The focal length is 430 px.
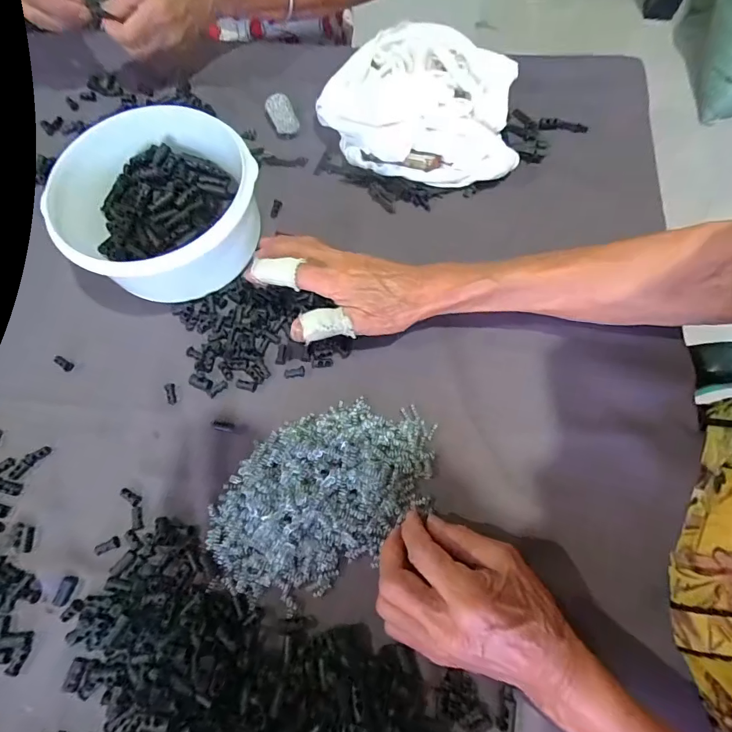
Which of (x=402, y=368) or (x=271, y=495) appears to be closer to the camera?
(x=271, y=495)

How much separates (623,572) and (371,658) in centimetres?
18.4

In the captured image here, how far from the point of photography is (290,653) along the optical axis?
28.4cm

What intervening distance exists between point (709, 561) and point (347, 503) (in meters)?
0.234

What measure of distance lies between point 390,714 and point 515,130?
516 millimetres

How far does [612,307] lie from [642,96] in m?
0.288

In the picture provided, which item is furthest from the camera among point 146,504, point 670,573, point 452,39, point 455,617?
point 452,39

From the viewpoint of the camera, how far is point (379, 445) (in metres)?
0.328

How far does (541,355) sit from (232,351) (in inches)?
10.27

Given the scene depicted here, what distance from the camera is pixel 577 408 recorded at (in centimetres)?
33.9

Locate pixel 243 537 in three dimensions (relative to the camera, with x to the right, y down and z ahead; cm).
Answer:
(-8.8, 12.3, 30.6)

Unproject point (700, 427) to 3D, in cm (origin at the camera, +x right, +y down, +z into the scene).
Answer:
(25.2, 4.7, 32.1)

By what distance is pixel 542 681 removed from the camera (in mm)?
247

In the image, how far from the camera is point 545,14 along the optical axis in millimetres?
1394

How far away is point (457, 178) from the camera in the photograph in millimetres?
413

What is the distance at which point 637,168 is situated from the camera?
418 millimetres

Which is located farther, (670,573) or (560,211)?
(560,211)

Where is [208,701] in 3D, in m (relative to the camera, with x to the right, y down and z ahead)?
(-0.099, 0.212, 0.268)

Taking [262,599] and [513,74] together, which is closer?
[262,599]

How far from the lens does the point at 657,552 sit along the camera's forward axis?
29.7 cm

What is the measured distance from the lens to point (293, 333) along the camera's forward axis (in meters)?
0.320

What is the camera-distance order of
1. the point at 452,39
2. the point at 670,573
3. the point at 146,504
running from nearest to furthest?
the point at 670,573
the point at 146,504
the point at 452,39

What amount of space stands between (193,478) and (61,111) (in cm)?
45.0
